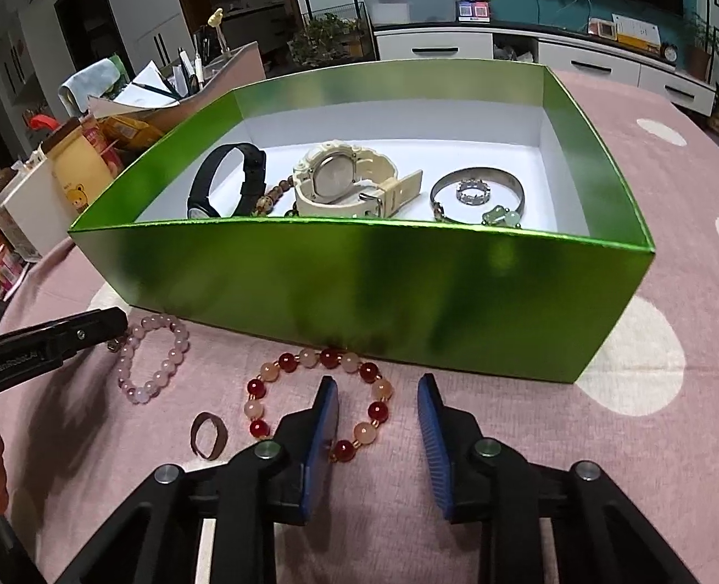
<question>Is the green box at (361,283) located more distant from the camera compared to the black watch at (229,179)? Format: JSON</question>
<answer>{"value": false}</answer>
<question>Check whether pixel (508,427) lies at a greater depth than the TV cabinet at (575,58). Format: JSON</question>
<answer>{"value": false}</answer>
<question>Now determine: pixel (433,552) or the cream watch at (350,179), which is farther from the camera? Format: JSON</question>
<answer>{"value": "cream watch at (350,179)"}</answer>
<question>Could you estimate how far pixel (277,148) is from the camera? (in meters) Format: JSON</question>
<answer>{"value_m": 0.300}</answer>
